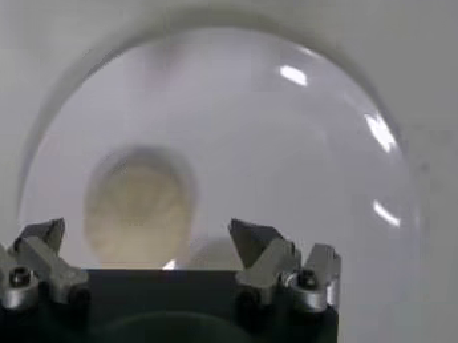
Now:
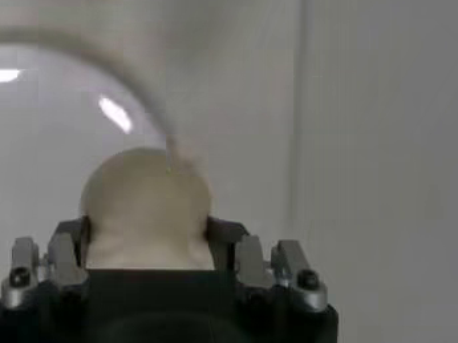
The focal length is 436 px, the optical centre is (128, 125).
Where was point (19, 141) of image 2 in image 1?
[218, 147]
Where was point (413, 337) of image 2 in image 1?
out of view
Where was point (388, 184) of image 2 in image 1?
out of view
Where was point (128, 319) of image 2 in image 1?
on the gripper
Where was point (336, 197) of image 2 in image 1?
out of view
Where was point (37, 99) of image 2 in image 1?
[239, 96]
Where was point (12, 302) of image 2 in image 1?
on the gripper
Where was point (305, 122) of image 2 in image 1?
out of view
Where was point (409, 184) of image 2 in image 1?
out of view
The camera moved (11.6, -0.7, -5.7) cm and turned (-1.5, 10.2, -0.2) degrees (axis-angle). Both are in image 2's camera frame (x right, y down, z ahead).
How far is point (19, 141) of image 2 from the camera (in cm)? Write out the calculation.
Match in image 1: (218, 147)
Lens distortion: small
With the camera's turn undone = (218, 147) rotated by (1.5, -10.2, 0.2) degrees = (139, 135)
Shift in x = 139 - 19 = 120 px
Pixels from centre = 139 - 128 = 11 px
Depth = (focal length * move right - pixels from centre * move ahead) / shift = (436 * 11.6 - 11 * (-5.7)) / 120 = (5057.6 - (-62.7)) / 120 = 5120.3 / 120 = 42.7 cm
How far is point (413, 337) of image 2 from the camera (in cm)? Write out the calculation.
Match in image 1: out of view, so can't triangulate
Estimated depth ~ 53.1 cm
